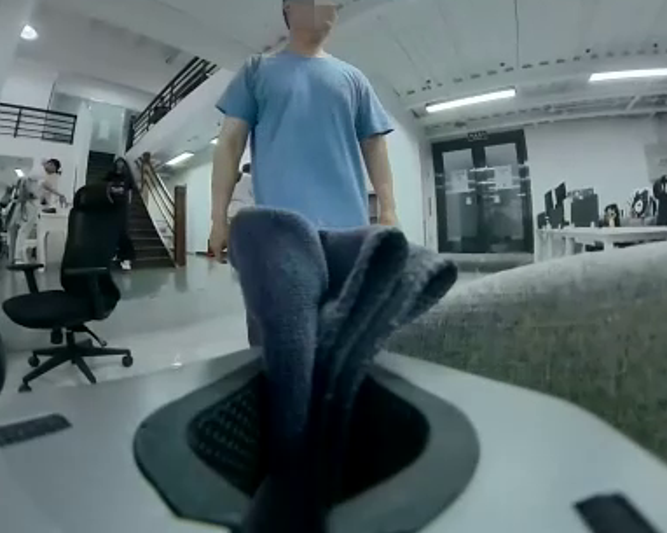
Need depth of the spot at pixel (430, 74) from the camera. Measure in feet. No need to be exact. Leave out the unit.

9

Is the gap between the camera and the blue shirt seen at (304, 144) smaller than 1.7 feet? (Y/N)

N

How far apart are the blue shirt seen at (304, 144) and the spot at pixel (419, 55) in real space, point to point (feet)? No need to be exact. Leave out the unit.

10

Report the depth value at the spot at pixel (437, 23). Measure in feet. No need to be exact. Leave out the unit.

6

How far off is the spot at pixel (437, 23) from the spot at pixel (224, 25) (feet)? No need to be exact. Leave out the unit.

7

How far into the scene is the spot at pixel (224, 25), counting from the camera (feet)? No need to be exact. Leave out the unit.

6

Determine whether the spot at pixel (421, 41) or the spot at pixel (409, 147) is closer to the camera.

spot at pixel (421, 41)

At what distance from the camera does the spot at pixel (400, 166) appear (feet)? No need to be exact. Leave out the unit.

11

